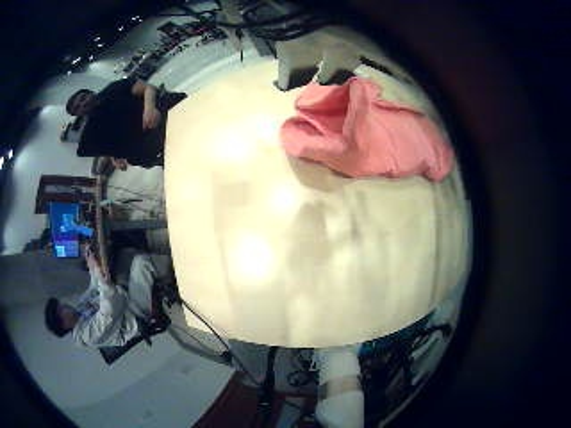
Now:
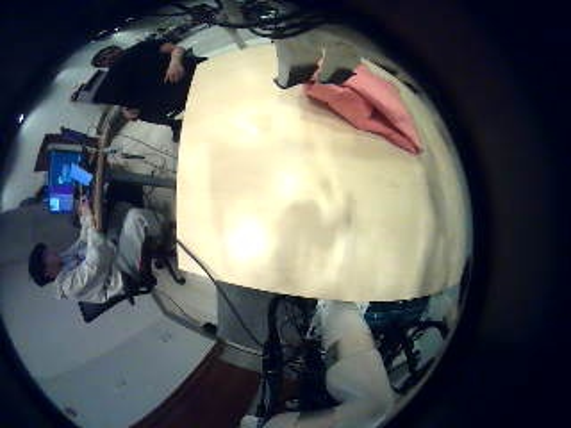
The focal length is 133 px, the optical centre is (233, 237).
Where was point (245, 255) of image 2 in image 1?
[242, 318]
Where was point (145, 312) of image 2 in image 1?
[163, 348]
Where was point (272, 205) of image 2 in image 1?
[258, 277]
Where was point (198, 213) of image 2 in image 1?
[195, 281]
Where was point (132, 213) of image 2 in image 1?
[138, 260]
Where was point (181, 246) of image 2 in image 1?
[186, 307]
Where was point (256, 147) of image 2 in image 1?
[235, 220]
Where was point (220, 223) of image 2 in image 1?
[216, 291]
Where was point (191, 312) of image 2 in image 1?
[208, 342]
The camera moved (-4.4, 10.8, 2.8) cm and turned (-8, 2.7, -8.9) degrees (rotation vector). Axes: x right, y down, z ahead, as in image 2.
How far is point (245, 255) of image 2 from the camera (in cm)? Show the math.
In image 1: (242, 318)
Lens distortion: too large to triangulate
Depth ≈ 27.6 cm
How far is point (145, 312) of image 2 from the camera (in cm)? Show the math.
In image 1: (163, 348)
Lens distortion: too large to triangulate
Depth ≈ 149.8 cm
